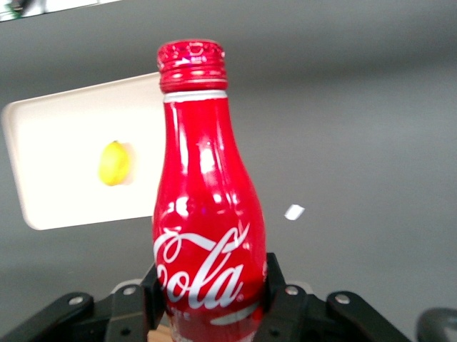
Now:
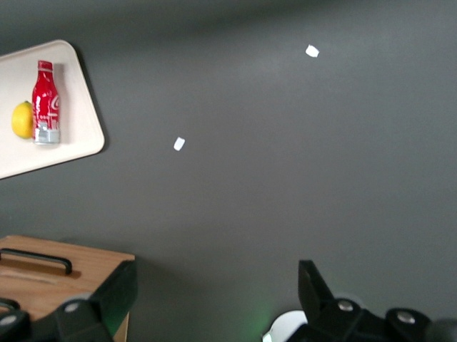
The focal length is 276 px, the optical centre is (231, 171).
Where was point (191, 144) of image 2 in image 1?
[310, 214]
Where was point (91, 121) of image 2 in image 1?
hidden
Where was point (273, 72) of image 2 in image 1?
[436, 134]
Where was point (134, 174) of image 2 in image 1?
hidden
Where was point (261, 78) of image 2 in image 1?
[418, 141]
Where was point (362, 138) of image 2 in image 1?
out of view
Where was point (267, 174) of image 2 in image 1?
[407, 266]
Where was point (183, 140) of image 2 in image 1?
[301, 208]
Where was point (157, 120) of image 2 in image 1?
[271, 178]
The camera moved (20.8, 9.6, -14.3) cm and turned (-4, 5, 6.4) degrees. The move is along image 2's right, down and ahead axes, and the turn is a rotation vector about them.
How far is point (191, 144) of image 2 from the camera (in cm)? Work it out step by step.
In image 1: (310, 214)
Lens distortion: small
Without the rotation = (310, 214) rotated by (4, -5, -6.4) degrees = (287, 186)
Parallax in x = 287 - 191 = 96 px
Pixels from centre = 287 - 231 = 56 px
Depth = (focal length * move right - pixels from centre * move ahead) / parallax = (276 * 20.8 - 56 * (-14.3)) / 96 = (5740.8 - (-800.8)) / 96 = 6541.6 / 96 = 68.1 cm
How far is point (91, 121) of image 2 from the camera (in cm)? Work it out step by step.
In image 1: hidden, so can't triangulate
Estimated depth ≈ 66.7 cm
